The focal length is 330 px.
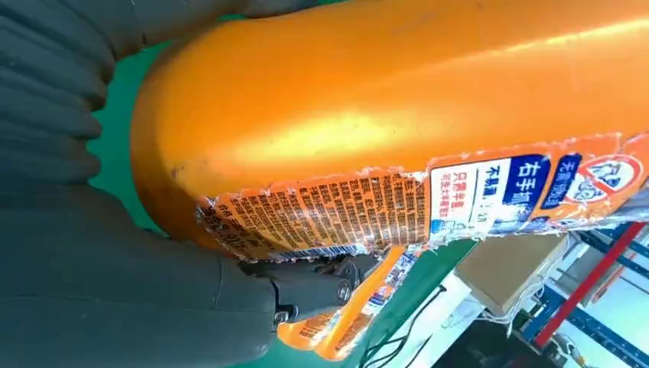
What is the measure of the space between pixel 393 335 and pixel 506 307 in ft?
0.790

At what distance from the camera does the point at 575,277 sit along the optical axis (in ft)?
11.753

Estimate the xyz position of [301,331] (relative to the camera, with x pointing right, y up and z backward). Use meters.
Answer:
(-0.025, -0.156, -0.356)

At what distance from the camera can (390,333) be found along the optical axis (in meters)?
0.706

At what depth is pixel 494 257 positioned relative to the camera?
70.5 centimetres

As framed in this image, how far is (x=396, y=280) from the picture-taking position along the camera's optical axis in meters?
0.427

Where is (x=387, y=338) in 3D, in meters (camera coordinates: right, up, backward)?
(0.135, -0.325, -0.707)

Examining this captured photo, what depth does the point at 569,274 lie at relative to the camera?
3632mm

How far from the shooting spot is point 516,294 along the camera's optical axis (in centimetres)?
67.4

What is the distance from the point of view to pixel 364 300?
0.411m

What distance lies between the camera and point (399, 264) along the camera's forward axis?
41.7 centimetres

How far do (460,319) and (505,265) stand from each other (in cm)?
36.8

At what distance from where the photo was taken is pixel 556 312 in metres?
1.835

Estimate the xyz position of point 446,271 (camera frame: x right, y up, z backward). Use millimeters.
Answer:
(258, -179, -698)
